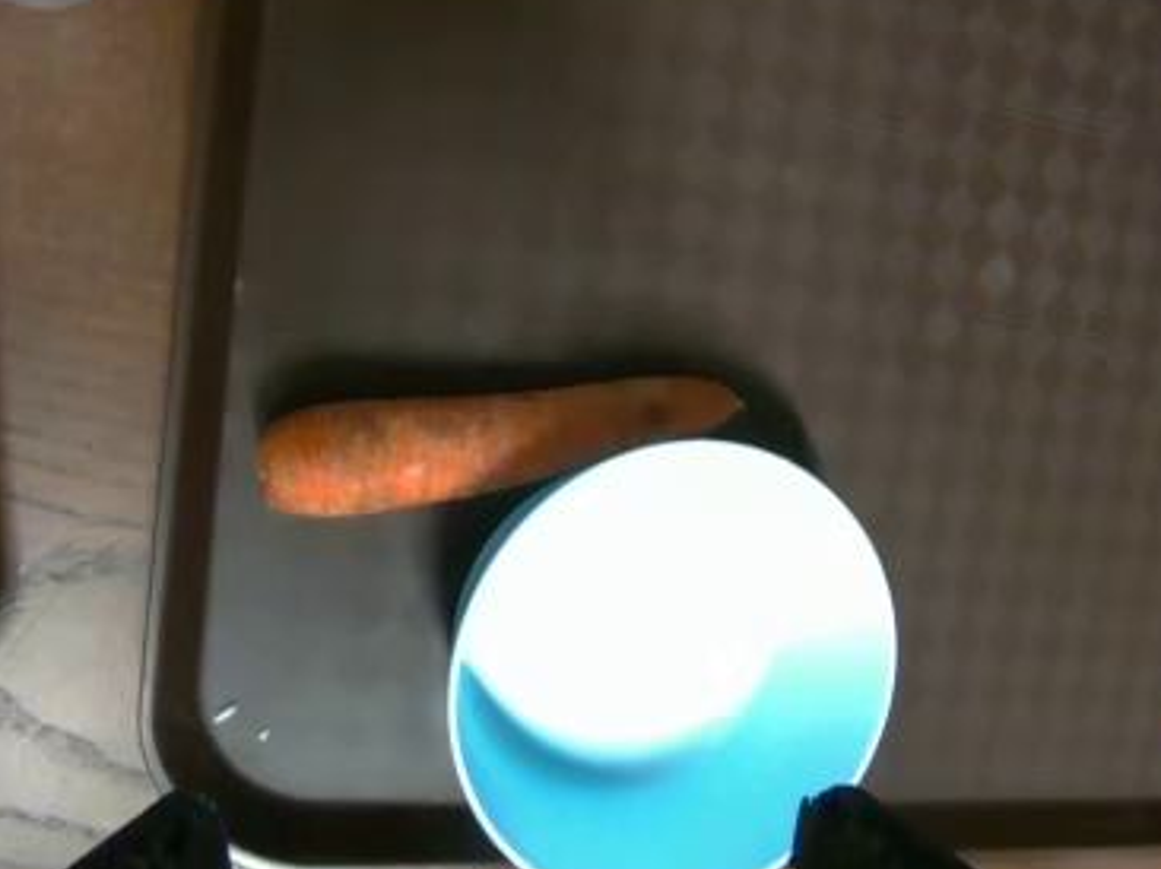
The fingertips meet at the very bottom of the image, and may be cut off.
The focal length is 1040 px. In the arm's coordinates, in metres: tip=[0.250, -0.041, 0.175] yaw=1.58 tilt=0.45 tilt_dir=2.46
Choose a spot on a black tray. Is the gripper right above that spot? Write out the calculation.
Black tray: at (848, 156)
Going straight down, the gripper lands at: (298, 526)
Error right in the image ≈ 0.160 m
Error up in the image ≈ 0.104 m
Image right, in the arm's axes = (cos(yaw), sin(yaw)) = (cos(1.58), sin(1.58)) = (-0.009, 1.000)
Image up, in the arm's axes = (-sin(yaw), cos(yaw)) = (-1.000, -0.009)
Move = error right × image right + error up × image up = 0.160 × (-0.009, 1.000) + 0.104 × (-1.000, -0.009) = (-0.105, 0.159) m
New position = tip + move = (0.250, -0.041) + (-0.105, 0.159) = (0.145, 0.118) m
Distance to move = √((-0.105)² + 0.159²) = 0.191 m
Lined up (within 0.02 m)? 0.191 ≥ 0.02, so no
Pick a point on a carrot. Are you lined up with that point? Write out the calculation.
Carrot: at (360, 458)
Going straight down, the gripper lands at: (298, 526)
Error right in the image ≈ 0.012 m
Error up in the image ≈ 0.020 m
Image right, in the arm's axes = (cos(yaw), sin(yaw)) = (cos(1.58), sin(1.58)) = (-0.009, 1.000)
Image up, in the arm's axes = (-sin(yaw), cos(yaw)) = (-1.000, -0.009)
Move = error right × image right + error up × image up = 0.012 × (-0.009, 1.000) + 0.020 × (-1.000, -0.009) = (-0.020, 0.012) m
New position = tip + move = (0.250, -0.041) + (-0.020, 0.012) = (0.230, -0.029) m
Distance to move = √((-0.020)² + 0.012²) = 0.023 m
Lined up (within 0.02 m)? 0.023 ≥ 0.02, so no
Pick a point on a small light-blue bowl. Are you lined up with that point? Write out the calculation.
Small light-blue bowl: at (670, 667)
Going straight down, the gripper lands at: (298, 526)
Error right in the image ≈ 0.108 m
Error up in the image ≈ -0.047 m
Image right, in the arm's axes = (cos(yaw), sin(yaw)) = (cos(1.58), sin(1.58)) = (-0.009, 1.000)
Image up, in the arm's axes = (-sin(yaw), cos(yaw)) = (-1.000, -0.009)
Move = error right × image right + error up × image up = 0.108 × (-0.009, 1.000) + (-0.047) × (-1.000, -0.009) = (0.046, 0.108) m
New position = tip + move = (0.250, -0.041) + (0.046, 0.108) = (0.296, 0.067) m
Distance to move = √(0.046² + 0.108²) = 0.117 m
Lined up (within 0.02 m)? 0.117 ≥ 0.02, so no
